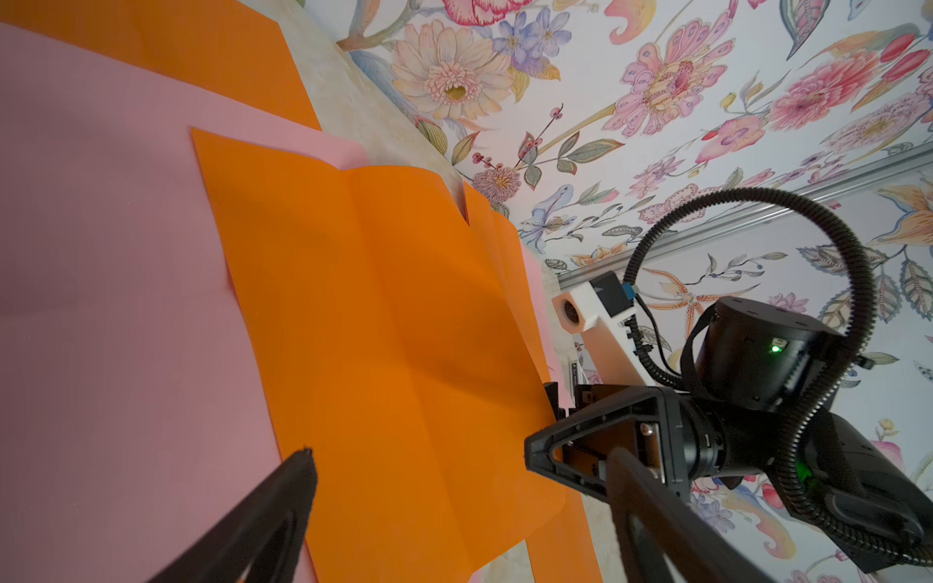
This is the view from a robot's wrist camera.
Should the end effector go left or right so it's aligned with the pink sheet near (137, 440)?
left

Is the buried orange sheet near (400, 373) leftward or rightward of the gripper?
left

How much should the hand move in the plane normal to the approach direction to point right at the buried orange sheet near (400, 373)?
left: 46 mm; down: 76 mm

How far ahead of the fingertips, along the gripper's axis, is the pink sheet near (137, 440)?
19 mm

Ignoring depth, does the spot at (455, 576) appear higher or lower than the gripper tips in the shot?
lower

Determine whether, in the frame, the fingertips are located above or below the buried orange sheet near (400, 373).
below

